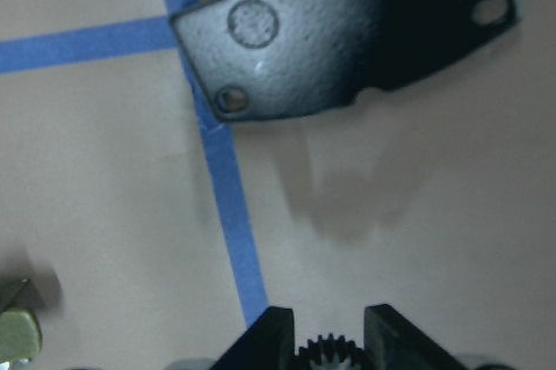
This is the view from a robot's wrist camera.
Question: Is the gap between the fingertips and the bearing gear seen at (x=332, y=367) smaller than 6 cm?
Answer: Yep

